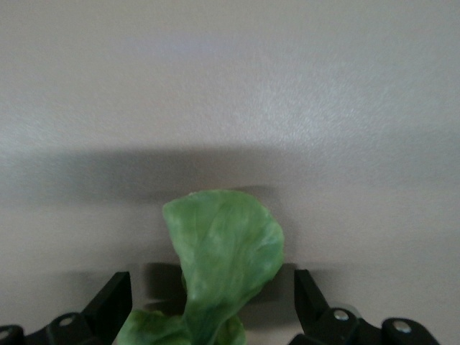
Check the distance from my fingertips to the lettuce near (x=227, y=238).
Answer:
50 mm
